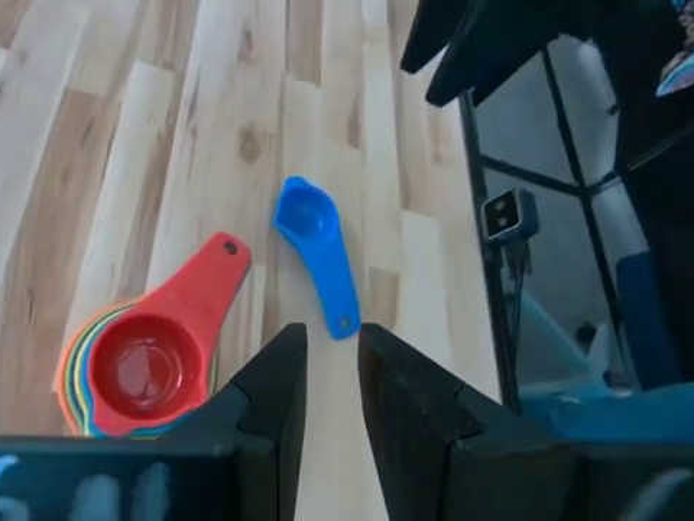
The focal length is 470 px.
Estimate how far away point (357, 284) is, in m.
0.404
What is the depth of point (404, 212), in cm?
45.8
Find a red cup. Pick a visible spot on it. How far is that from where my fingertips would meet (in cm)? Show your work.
Where the fingertips would meet: at (338, 346), depth ~ 11.0 cm
Red cup: at (152, 352), depth ~ 26.5 cm
Ahead = object depth - fingertip depth = 26.5 - 11.0 = 15.5 cm
Right of the fingertips ~ -9.1 cm
Down from the fingertips ~ 3.1 cm
Total distance = sqrt(ahead**2 + right**2 + down**2) = sqrt(15.5**2 + (-9.1)**2 + 3.1**2) = 18.2 cm
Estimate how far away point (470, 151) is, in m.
0.535
